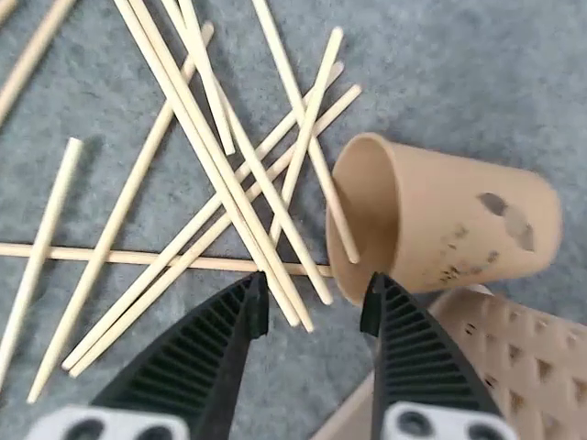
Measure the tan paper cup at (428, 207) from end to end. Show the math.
Actual size ~ 10.3 cm
Edges: (327, 225), (550, 186)
Size in pixels = sqrt((550 - 327)**2 + (225 - 186)**2) = 226 px
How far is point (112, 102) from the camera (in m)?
0.201
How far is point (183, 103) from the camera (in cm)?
19.9
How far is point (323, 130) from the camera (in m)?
0.217
